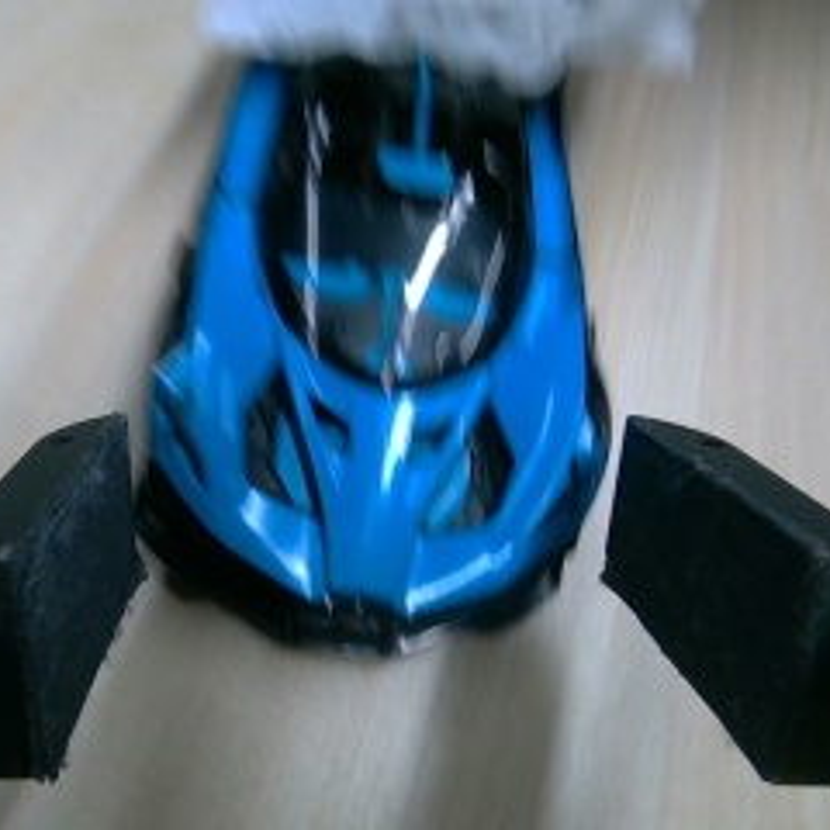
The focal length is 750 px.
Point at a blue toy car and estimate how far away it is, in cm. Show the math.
Position in the image: (382, 406)
Opposite edges: (171, 328), (596, 381)
Apparent size = sqrt((596 - 171)**2 + (381 - 328)**2) = 428 px
Real size ~ 5.5 cm
Distance = focal length * real size / apparent size = 750 * 5.5 / 428 = 9.6 cm
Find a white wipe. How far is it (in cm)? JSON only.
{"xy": [513, 43], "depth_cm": 11.9}
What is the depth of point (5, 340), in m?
0.135
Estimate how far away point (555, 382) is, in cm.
9.3
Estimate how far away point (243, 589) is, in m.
0.089
